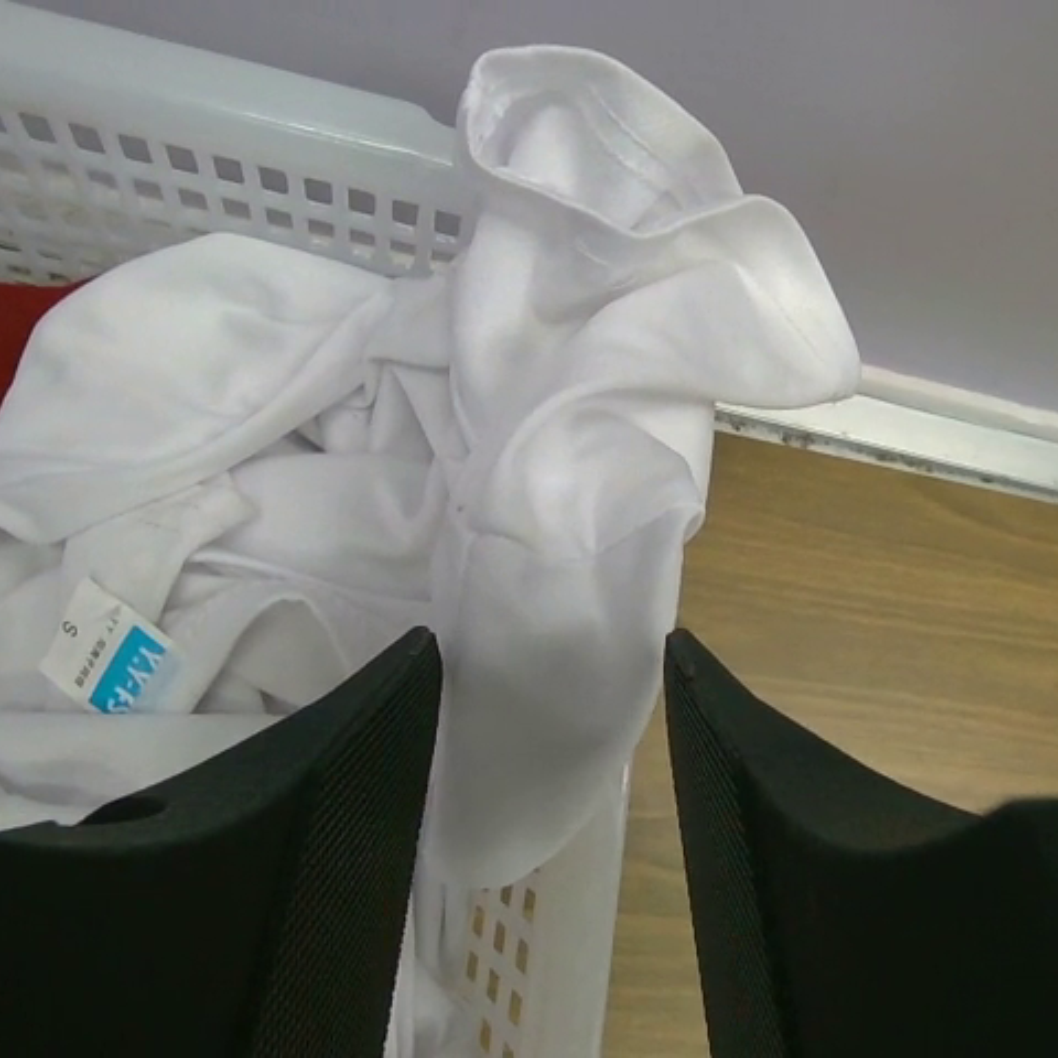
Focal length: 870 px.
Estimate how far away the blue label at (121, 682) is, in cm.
18.2
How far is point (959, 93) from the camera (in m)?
0.195
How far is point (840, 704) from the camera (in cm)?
30.5
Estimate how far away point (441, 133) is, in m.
0.194
